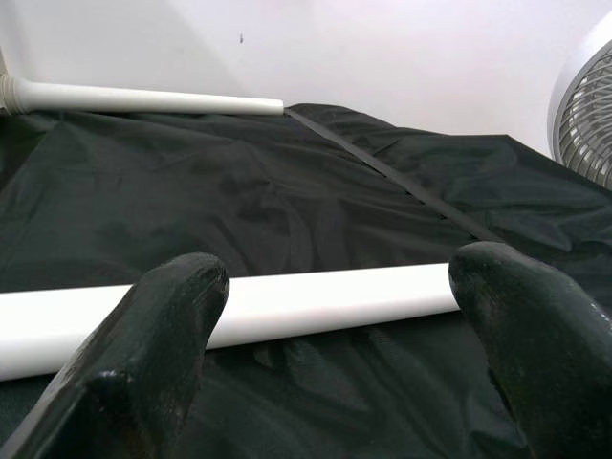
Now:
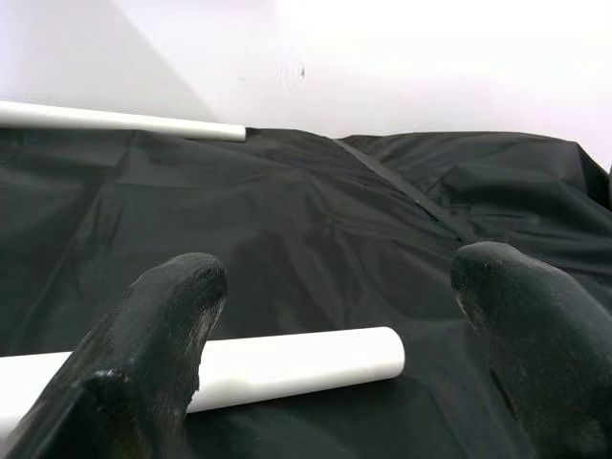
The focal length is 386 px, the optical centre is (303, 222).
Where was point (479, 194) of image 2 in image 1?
[424, 149]
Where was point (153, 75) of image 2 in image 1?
[76, 49]
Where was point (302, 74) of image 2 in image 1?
[241, 41]
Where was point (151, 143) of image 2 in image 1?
[80, 123]
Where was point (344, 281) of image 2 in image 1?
[287, 242]
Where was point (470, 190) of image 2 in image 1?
[415, 146]
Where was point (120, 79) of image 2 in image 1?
[39, 56]
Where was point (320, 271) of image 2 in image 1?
[262, 234]
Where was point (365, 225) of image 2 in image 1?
[310, 187]
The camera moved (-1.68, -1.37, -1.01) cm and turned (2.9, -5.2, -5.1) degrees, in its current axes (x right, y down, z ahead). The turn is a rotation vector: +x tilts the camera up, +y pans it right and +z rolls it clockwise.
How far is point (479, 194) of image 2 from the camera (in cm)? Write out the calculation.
In image 1: (424, 149)
Lens distortion: small
Without the rotation = (424, 149) rotated by (-2.9, 5.2, 5.1) degrees = (468, 180)
Parallax in y = 180 - 194 = -14 px
Pixels from centre = 180 - 222 = -42 px
Depth = (focal length * move down - pixels from centre * move ahead) / parallax = (386 * (-1.37) - (-42) * (-1.01)) / (-14) = (-528.82 - 42.42) / (-14) = -571.24 / (-14) = 40.8 cm
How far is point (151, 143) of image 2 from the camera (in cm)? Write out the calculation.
In image 1: (80, 123)
Lens distortion: small
Without the rotation = (80, 123) rotated by (-2.9, 5.2, 5.1) degrees = (135, 131)
Parallax in x = 135 - 151 = -16 px
Pixels from centre = 135 - 303 = -168 px
Depth = (focal length * move right - pixels from centre * move ahead) / parallax = (386 * (-1.68) - (-168) * (-1.01)) / (-16) = (-648.48 - 169.68) / (-16) = -818.16 / (-16) = 51.1 cm
